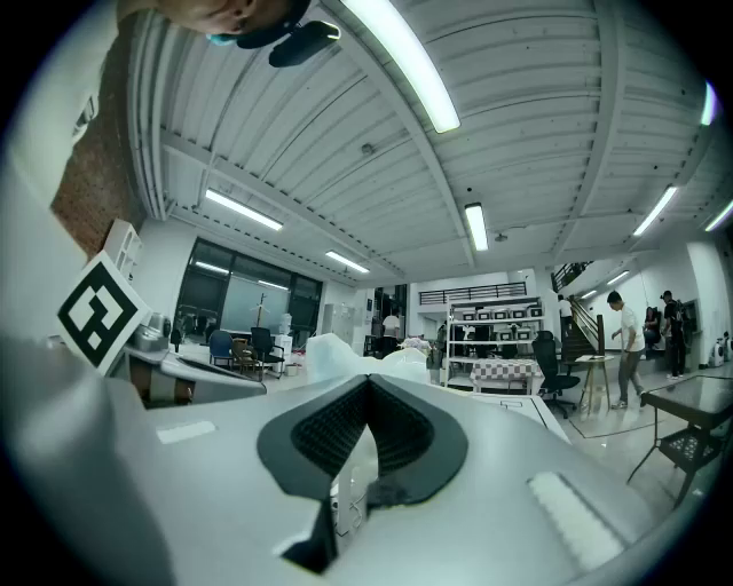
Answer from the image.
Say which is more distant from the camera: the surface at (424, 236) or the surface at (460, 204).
I'd go with the surface at (424, 236).

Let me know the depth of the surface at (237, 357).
7.2 ft or so.

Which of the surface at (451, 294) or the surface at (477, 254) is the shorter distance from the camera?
The surface at (477, 254) is nearer the lens.

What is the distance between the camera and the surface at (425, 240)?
It's roughly 9.5 ft from the lens.

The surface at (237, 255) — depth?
Roughly 10.4 ft from the viewpoint.

